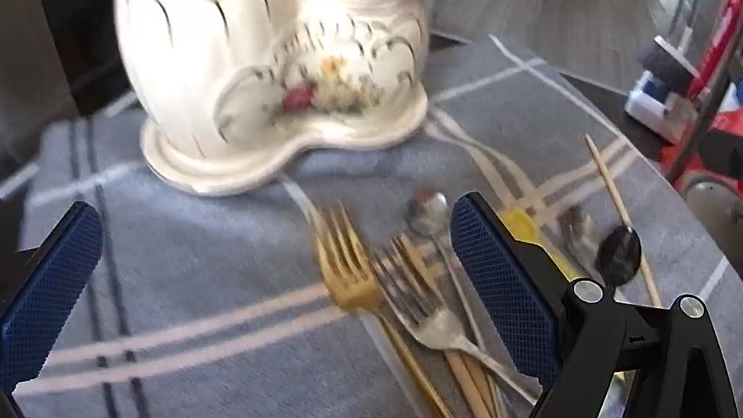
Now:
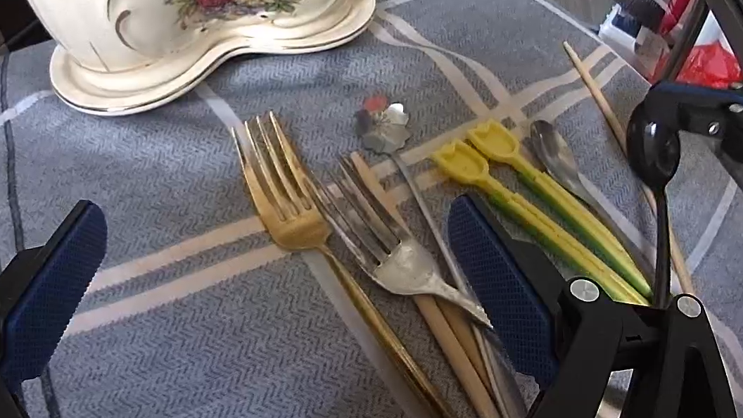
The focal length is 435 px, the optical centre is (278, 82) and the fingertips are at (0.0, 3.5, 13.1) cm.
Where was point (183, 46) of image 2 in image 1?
[269, 140]
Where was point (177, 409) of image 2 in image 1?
out of view
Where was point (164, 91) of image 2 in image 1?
[250, 177]
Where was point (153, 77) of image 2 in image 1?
[240, 164]
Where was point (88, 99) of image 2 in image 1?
[181, 177]
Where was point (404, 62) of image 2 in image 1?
[448, 157]
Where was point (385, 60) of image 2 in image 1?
[432, 155]
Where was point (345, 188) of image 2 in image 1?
[395, 262]
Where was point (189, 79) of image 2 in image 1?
[271, 167]
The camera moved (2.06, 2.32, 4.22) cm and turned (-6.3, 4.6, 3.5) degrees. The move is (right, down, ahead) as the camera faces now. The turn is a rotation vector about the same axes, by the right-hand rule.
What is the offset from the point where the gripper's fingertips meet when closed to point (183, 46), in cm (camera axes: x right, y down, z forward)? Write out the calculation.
Match in image 1: (269, 140)
Lens distortion: small
Corrected for the turn = (269, 140) rotated by (6.3, -4.6, -3.5) degrees = (236, 93)
Shift in x = 236 - 183 = 53 px
Pixels from centre = 236 - 278 = -42 px
Depth = (focal length * move right - pixels from centre * move ahead) / shift = (435 * 2.06 - (-42) * 4.22) / 53 = (896.1 - (-177.24)) / 53 = 1073.34 / 53 = 20.3 cm
Right of the camera = (x - centre x) * depth / focal length = (183 - 278) * 20.3 / 435 = -4.4 cm
Down from the camera = (y - centre y) * depth / focal length = (46 - 82) * 20.3 / 435 = -1.7 cm
Offset = (right, down, depth) - fingertips = (-4.4, -1.7, 20.3) - (0.0, 3.5, 13.1) = (-4.4, -5.2, 7.2) cm
Between the fingers? no
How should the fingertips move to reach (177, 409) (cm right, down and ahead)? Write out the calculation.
Match in image 1: out of view, so can't triangulate
Depth by eye ≈ 11.1 cm
Right of the camera ≈ -3.3 cm
Down from the camera ≈ 10.8 cm
Offset = (right, down, depth) - fingertips = (-3.3, 10.8, 11.1) - (0.0, 3.5, 13.1) = (-3.3, 7.3, -2.0) cm
Between the fingers? no
